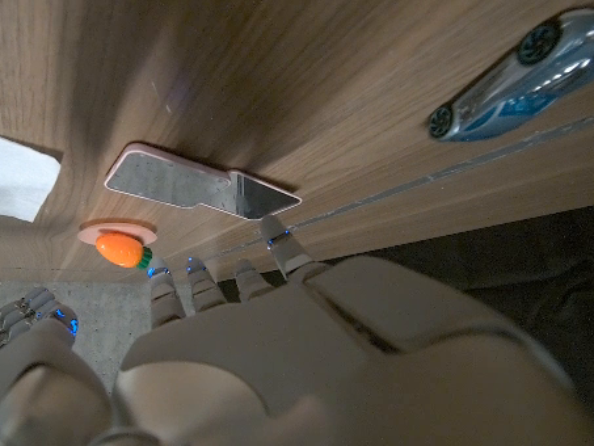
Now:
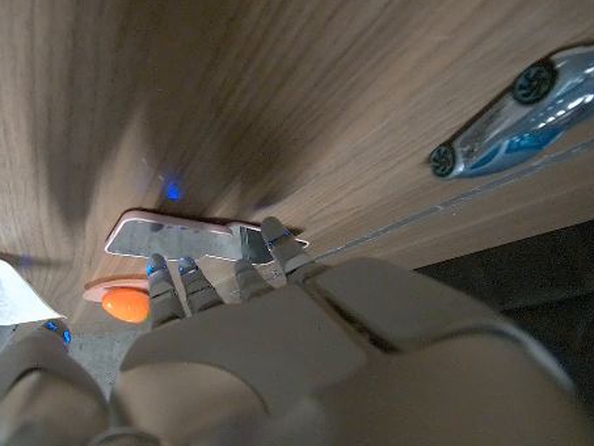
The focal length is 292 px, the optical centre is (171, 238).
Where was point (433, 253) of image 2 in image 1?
[417, 230]
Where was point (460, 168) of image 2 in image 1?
[456, 130]
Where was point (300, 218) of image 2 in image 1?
[297, 174]
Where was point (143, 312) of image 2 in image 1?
[136, 257]
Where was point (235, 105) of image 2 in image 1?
[250, 31]
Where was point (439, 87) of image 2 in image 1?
[450, 37]
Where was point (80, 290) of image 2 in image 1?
[75, 230]
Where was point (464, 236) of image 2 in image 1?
[449, 214]
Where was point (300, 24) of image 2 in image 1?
out of view
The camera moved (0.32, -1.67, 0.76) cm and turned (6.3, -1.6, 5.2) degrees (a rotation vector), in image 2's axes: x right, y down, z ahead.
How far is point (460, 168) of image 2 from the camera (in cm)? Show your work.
In image 1: (456, 130)
Lens distortion: small, but non-square pixels can throw off triangulation
Depth by eye ≈ 14.9 cm
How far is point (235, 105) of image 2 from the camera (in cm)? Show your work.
In image 1: (250, 31)
Lens distortion: small, but non-square pixels can throw off triangulation
Depth by eye ≈ 11.6 cm
